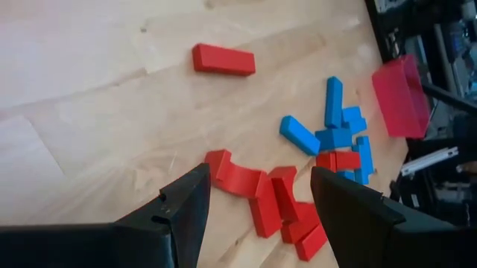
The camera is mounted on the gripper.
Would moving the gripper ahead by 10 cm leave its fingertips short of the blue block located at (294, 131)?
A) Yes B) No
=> A
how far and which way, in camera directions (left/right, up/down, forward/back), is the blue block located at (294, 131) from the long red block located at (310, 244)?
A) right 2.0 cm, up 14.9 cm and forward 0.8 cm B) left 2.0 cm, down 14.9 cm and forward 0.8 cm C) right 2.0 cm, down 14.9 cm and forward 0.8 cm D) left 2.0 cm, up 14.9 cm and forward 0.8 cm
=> D
